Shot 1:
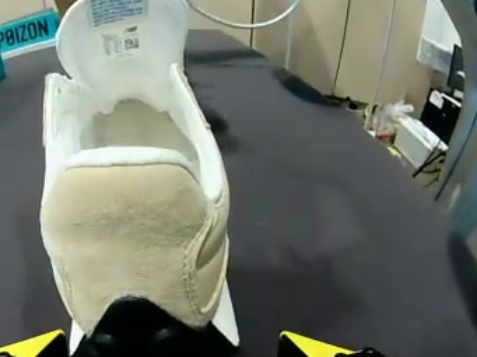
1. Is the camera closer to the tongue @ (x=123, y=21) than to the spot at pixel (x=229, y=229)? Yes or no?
yes
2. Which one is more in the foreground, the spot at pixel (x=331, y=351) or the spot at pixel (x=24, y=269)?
spot at pixel (x=331, y=351)
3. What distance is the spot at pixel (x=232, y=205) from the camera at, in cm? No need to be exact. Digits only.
24
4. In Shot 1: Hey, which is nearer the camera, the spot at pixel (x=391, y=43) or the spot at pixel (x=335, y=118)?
spot at pixel (x=335, y=118)
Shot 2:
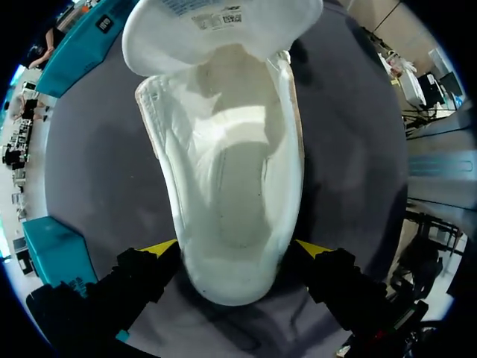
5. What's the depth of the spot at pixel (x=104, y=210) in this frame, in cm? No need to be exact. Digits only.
19
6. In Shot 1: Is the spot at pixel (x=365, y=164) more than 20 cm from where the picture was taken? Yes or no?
yes
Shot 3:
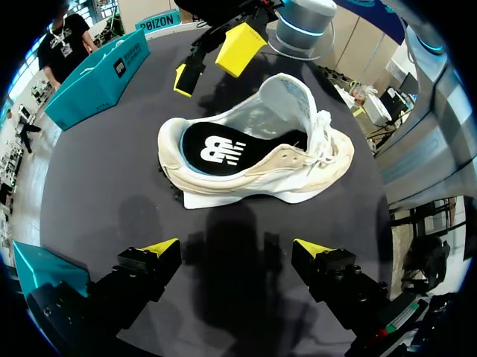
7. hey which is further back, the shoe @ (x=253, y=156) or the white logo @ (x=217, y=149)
shoe
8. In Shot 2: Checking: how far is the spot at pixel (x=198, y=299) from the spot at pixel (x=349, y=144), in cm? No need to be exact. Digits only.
31
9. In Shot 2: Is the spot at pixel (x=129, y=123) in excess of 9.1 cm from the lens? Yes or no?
yes
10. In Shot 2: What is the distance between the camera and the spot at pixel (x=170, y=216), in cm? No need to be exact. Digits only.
18
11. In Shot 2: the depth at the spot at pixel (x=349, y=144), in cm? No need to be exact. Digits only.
16
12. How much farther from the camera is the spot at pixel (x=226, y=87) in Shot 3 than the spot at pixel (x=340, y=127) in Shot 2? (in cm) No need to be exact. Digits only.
15
